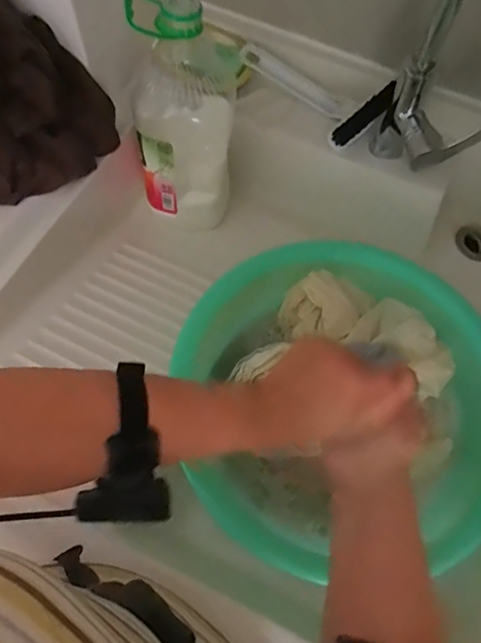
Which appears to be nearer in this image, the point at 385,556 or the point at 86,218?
the point at 385,556

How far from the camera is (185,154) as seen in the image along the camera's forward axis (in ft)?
1.875

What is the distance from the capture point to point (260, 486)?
0.519 meters

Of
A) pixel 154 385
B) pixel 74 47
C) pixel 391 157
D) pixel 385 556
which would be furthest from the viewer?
pixel 391 157

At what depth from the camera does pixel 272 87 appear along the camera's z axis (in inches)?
25.95

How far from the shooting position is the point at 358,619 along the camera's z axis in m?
0.312

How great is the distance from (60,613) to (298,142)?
0.591 metres

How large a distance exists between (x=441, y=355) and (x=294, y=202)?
279mm

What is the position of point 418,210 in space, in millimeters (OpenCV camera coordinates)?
(238, -149, 646)

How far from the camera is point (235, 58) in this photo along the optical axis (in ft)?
2.108

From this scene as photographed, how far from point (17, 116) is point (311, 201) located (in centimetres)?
36.7

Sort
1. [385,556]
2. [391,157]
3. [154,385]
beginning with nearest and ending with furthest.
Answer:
[385,556]
[154,385]
[391,157]

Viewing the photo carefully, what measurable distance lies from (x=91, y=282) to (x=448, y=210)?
0.527 meters

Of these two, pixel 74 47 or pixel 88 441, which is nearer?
pixel 88 441

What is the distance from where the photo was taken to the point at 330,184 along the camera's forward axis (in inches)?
25.36

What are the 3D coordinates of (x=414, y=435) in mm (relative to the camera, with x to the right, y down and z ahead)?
(136, 90, 378)

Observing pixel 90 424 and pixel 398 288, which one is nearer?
pixel 90 424

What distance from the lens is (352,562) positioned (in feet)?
1.091

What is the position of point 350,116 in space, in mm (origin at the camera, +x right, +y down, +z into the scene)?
(144, -268, 630)

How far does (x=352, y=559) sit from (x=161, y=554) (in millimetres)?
217

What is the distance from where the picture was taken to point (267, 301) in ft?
1.878

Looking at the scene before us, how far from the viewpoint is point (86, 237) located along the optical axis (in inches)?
24.05

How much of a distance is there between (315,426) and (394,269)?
0.263m
